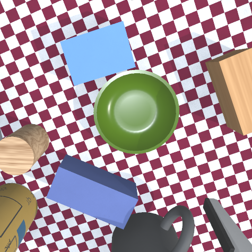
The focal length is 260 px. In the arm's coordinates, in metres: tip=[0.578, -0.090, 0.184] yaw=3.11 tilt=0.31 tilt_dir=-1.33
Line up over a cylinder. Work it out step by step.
Cylinder: pixel (21, 149)
Spot straight below the gripper: (102, 128)
Gap right in the image ~ -0.067 m
Gap up in the image ~ -0.011 m
Image right, in the arm's axes = (cos(yaw), sin(yaw)) = (cos(3.11), sin(3.11)) = (-1.000, 0.032)
Image up, in the arm's axes = (-sin(yaw), cos(yaw)) = (-0.032, -1.000)
Move = gap right * image right + gap up * image up = -0.067 * (-1.000, 0.032) + (-0.011) * (-0.032, -1.000) = (0.067, 0.009) m
Target = tip + move = (0.578, -0.090) + (0.067, 0.009) = (0.645, -0.081) m
Distance to move = sqrt(0.067**2 + 0.009**2) = 0.068 m
Lined up before moving (within 0.02 m)? 0.068 >= 0.02, so no
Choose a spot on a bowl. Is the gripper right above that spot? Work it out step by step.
Bowl: pixel (136, 111)
Spot straight below the gripper: (102, 128)
Gap right in the image ~ 0.034 m
Gap up in the image ~ 0.014 m
Image right, in the arm's axes = (cos(yaw), sin(yaw)) = (cos(3.11), sin(3.11)) = (-1.000, 0.032)
Image up, in the arm's axes = (-sin(yaw), cos(yaw)) = (-0.032, -1.000)
Move = gap right * image right + gap up * image up = 0.034 * (-1.000, 0.032) + 0.014 * (-0.032, -1.000) = (-0.034, -0.013) m
Target = tip + move = (0.578, -0.090) + (-0.034, -0.013) = (0.544, -0.103) m
Distance to move = sqrt((-0.034)**2 + (-0.013)**2) = 0.036 m
Lined up (within 0.02 m)? 0.036 >= 0.02, so no
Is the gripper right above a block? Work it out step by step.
Block: pixel (93, 191)
Spot straight below the gripper: (102, 128)
Gap right in the image ~ -0.006 m
Gap up in the image ~ -0.057 m
Image right, in the arm's axes = (cos(yaw), sin(yaw)) = (cos(3.11), sin(3.11)) = (-1.000, 0.032)
Image up, in the arm's axes = (-sin(yaw), cos(yaw)) = (-0.032, -1.000)
Move = gap right * image right + gap up * image up = -0.006 * (-1.000, 0.032) + (-0.057) * (-0.032, -1.000) = (0.008, 0.057) m
Target = tip + move = (0.578, -0.090) + (0.008, 0.057) = (0.586, -0.033) m
Distance to move = sqrt(0.008**2 + 0.057**2) = 0.058 m
Lined up (within 0.02 m)? 0.058 >= 0.02, so no
